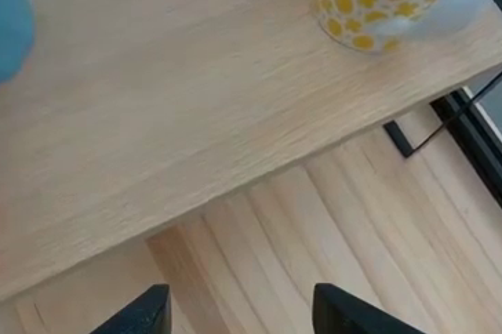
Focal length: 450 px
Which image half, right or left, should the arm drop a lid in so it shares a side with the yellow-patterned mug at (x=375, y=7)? right
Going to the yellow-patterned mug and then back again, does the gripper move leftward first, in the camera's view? no
